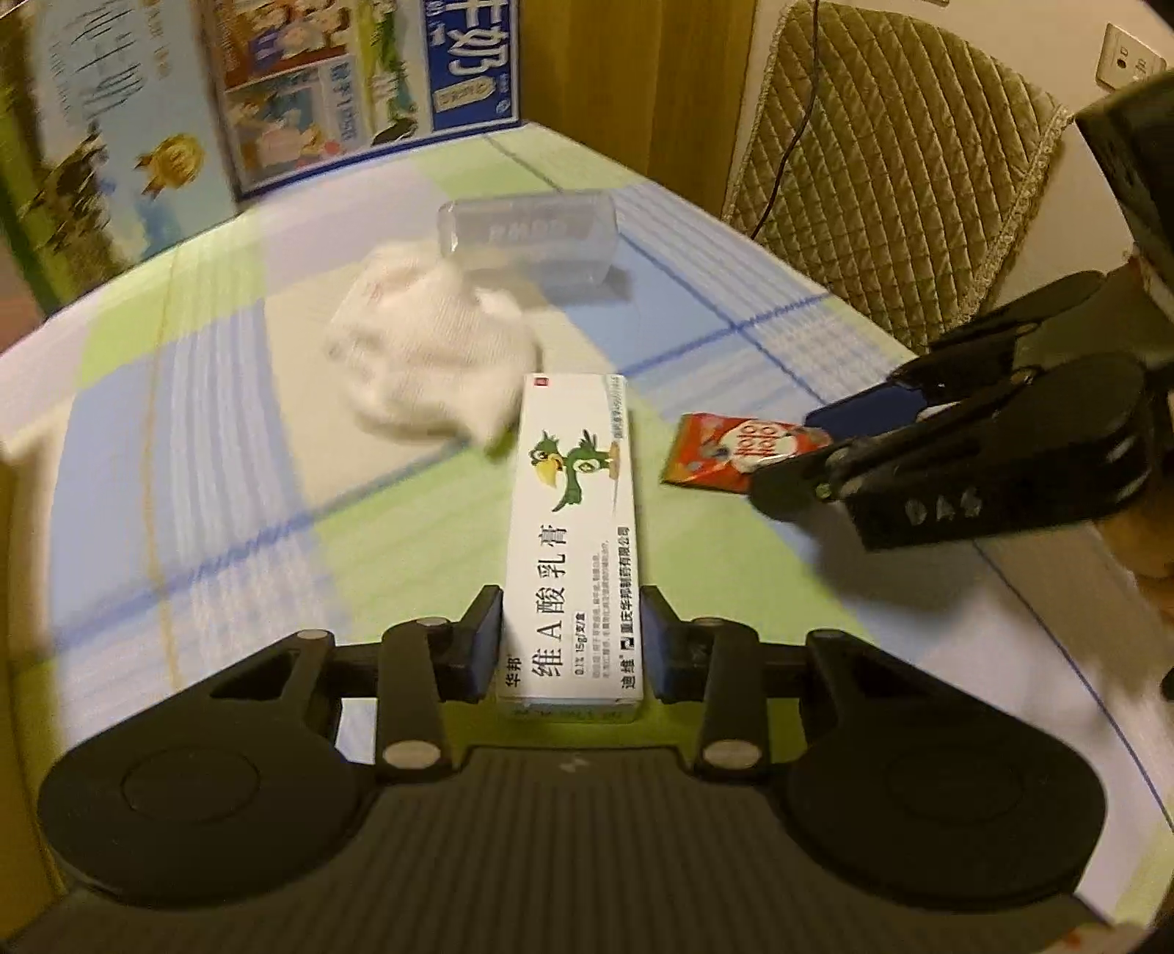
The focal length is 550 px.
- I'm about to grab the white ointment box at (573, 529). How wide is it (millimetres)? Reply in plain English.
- For the white ointment box at (573, 529), the width is 38 millimetres.
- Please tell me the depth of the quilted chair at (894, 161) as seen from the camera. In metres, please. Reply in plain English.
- The distance from the camera to the quilted chair at (894, 161) is 0.524 metres.
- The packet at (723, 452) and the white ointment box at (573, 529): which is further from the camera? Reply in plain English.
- Comparing the packet at (723, 452) with the white ointment box at (573, 529), the object at greater depth is the packet.
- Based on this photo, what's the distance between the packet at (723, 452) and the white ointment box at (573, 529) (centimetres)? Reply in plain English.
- Straight-line distance, the packet at (723, 452) to the white ointment box at (573, 529): 7.4 centimetres.
